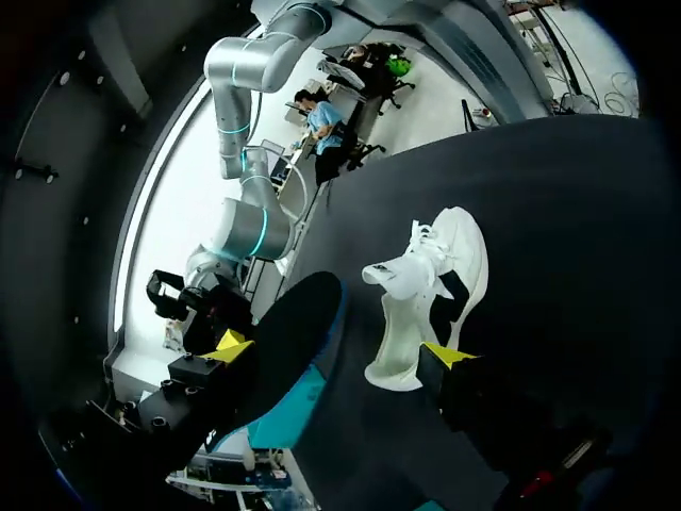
est. distance the insole located at [293, 341] to the shoe located at [426, 287] = 18.0 centimetres
the shoe located at [426, 287] camera range = 26.5 centimetres
the spot at pixel [222, 333] z distance from camera = 19.4 centimetres
lens-to-spot at pixel [270, 144] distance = 283.8 centimetres
the insole located at [293, 341] depth estimate = 15.8 centimetres
